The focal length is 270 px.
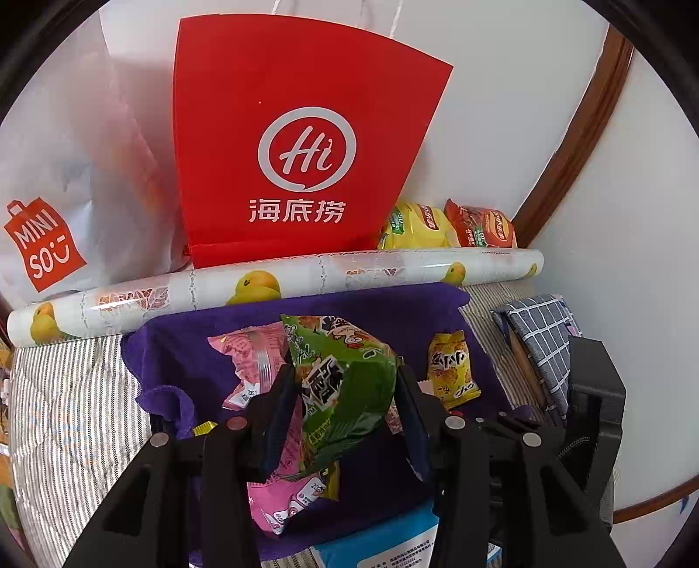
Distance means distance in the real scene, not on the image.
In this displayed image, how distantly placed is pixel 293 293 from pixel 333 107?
17.0 centimetres

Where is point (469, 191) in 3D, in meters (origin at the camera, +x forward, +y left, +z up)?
(0.457, -0.246, 0.221)

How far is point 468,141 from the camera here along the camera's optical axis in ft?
1.170

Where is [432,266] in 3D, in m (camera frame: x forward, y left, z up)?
(0.313, -0.106, 0.045)

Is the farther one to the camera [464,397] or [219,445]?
[464,397]

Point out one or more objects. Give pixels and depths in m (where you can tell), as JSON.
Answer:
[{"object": "checked cloth", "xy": [542, 332], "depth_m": 0.335}, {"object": "white Miniso bag", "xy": [66, 175]}, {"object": "green snack packet", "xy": [341, 385], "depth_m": 0.086}, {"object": "purple cloth", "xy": [393, 315], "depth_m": 0.300}, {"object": "rolled duck-print sheet", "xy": [271, 284], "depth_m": 0.236}, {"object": "red Hi paper bag", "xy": [302, 149], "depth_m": 0.195}]

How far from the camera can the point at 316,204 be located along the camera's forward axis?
9.88 inches

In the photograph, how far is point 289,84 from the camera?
0.145m

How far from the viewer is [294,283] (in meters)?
0.247

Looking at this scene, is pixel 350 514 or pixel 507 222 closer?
pixel 350 514

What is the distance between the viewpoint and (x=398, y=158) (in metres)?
0.232

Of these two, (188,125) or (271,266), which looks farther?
(271,266)

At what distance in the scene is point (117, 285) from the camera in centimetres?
18.3

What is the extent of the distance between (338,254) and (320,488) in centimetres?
21.2

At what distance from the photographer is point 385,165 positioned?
0.767 feet

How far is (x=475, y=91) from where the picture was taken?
274 mm

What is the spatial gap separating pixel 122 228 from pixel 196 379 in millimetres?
154

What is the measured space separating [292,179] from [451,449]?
230 millimetres
